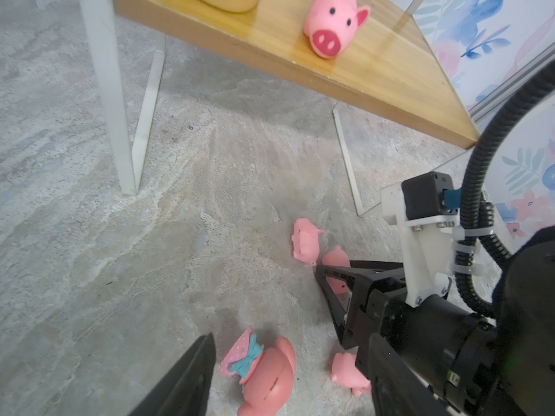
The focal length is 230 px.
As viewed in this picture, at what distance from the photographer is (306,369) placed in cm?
21.8

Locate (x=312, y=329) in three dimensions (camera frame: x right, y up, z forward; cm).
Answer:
(3.6, -11.7, 23.6)

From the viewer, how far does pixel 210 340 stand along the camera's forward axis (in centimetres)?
9.2

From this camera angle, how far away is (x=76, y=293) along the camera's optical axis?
0.18m

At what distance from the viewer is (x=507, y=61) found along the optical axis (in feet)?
1.73

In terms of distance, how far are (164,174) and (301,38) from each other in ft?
0.58

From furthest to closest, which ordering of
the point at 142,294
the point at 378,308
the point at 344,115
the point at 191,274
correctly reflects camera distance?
the point at 344,115
the point at 191,274
the point at 142,294
the point at 378,308

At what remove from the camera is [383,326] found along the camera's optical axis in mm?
160

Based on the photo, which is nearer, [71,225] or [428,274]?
[428,274]

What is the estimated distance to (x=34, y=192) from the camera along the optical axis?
0.20 m

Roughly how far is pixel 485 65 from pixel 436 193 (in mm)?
623

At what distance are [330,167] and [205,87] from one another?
203 mm

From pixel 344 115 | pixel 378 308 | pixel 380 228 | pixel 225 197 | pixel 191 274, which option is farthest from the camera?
pixel 344 115

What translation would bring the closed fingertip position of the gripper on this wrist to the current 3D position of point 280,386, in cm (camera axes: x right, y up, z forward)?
(-0.3, -7.1, 7.5)

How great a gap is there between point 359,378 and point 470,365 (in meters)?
0.11

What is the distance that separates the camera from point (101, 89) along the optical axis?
0.13 m

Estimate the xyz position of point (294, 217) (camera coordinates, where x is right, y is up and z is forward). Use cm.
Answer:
(2.2, -1.1, 28.7)

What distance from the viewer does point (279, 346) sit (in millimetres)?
194

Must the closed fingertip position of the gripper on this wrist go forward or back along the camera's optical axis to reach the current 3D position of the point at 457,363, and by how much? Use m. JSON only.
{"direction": "forward", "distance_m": 0.037}

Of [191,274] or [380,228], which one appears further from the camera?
[380,228]

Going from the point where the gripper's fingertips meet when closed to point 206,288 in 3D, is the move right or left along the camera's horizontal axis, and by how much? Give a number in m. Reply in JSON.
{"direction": "left", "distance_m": 0.069}

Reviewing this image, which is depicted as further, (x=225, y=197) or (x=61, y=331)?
(x=225, y=197)

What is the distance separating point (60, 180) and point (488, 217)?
1.063 ft

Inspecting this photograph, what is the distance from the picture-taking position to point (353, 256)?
0.978 feet

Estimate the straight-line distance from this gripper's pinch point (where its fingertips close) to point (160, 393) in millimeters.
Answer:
48

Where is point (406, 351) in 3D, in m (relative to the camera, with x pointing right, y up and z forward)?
(0.094, -0.097, 0.161)

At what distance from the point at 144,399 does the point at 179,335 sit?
0.468 feet
